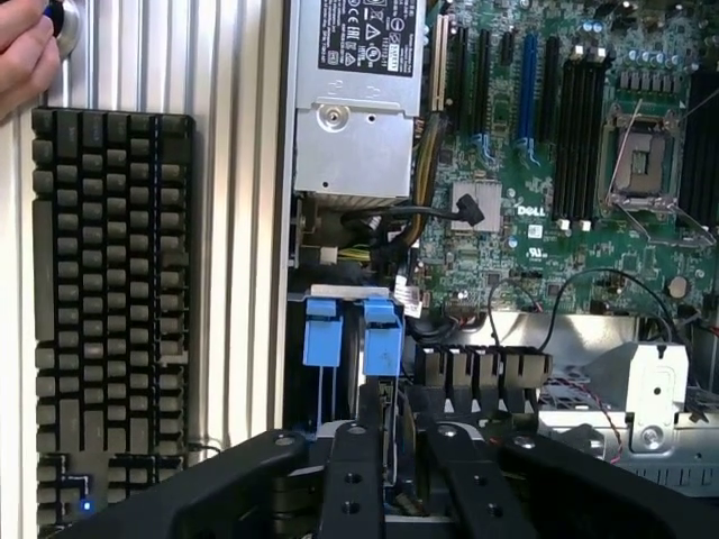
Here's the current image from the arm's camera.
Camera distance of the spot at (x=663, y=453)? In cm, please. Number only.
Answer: 34.5
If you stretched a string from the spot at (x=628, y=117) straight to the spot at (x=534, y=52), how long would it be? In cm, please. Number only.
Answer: 10.7
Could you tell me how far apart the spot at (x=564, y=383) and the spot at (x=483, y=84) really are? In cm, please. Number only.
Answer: 27.5
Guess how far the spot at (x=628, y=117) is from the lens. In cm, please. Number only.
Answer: 40.0
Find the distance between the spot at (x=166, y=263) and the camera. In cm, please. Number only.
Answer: 37.0
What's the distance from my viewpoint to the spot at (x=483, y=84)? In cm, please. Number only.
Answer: 38.2
